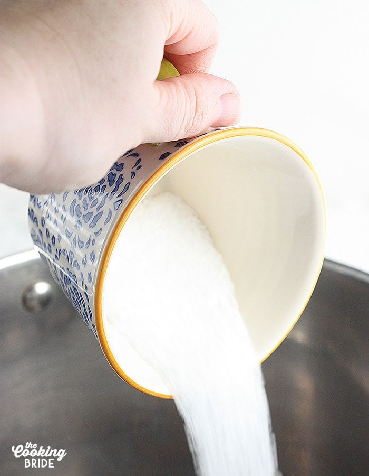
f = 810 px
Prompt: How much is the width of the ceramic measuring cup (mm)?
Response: 98 mm or so.

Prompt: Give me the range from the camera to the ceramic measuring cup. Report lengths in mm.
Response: That's 299 mm.

